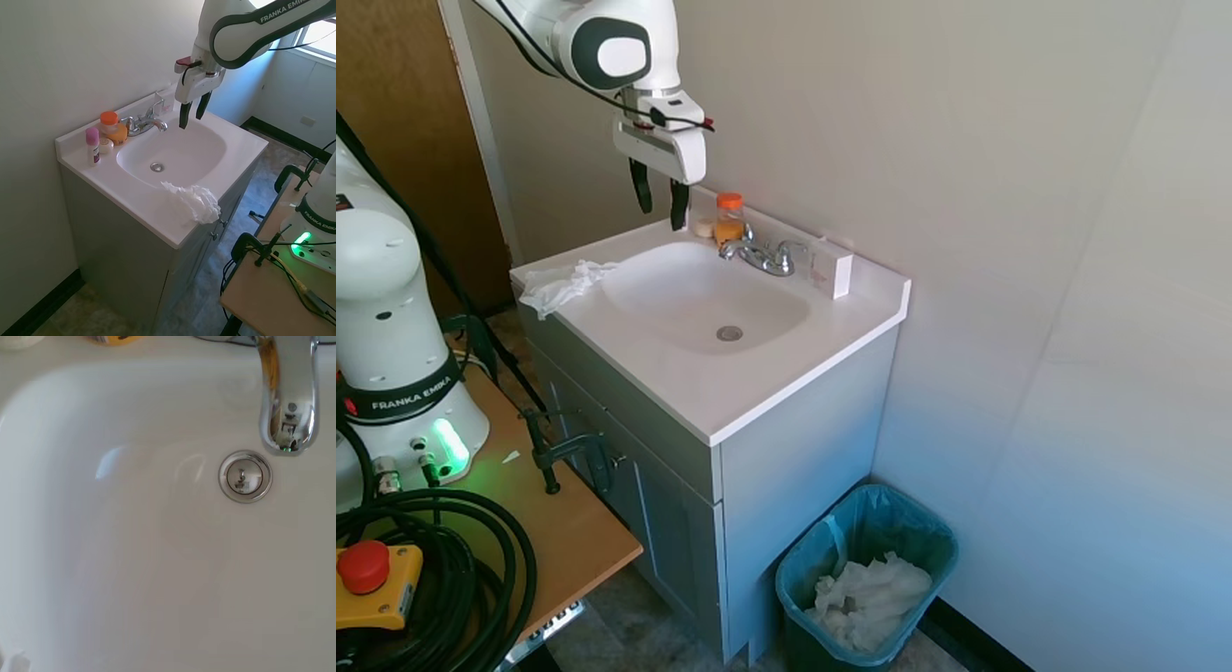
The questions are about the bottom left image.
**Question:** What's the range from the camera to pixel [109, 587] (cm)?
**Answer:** 41.6 centimetres, roughly.

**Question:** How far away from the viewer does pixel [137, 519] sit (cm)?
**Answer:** 42.1 centimetres or so.

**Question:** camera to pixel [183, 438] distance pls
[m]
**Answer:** 0.422 metres, roughly.

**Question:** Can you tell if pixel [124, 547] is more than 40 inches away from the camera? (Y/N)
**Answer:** N

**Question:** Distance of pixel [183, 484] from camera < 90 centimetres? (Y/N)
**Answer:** Y

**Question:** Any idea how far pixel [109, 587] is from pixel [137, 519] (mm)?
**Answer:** About 73 millimetres.

